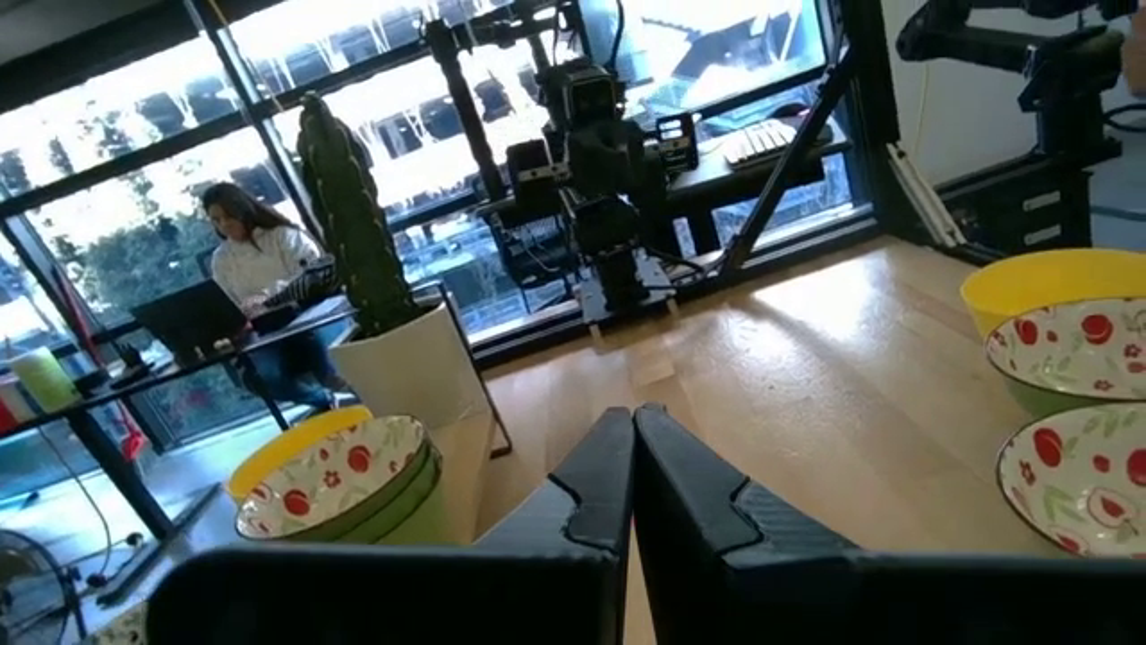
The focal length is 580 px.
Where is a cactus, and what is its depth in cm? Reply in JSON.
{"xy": [335, 176], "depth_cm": 57.2}
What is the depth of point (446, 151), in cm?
321.2
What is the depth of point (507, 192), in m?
1.36
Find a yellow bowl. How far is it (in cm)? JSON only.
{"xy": [1032, 280], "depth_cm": 46.9}
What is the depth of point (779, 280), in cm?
74.0
